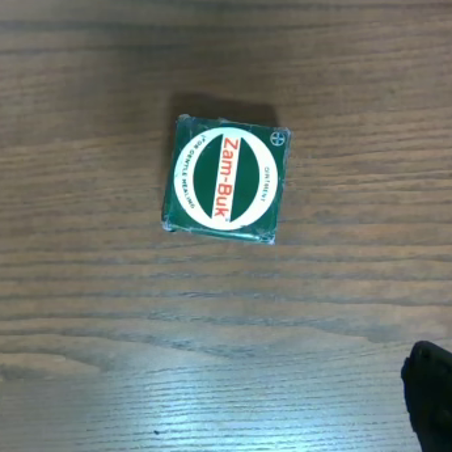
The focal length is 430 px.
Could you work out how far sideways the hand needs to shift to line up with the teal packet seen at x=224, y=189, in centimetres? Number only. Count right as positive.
+1.7
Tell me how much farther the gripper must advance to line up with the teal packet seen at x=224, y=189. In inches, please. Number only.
5.6
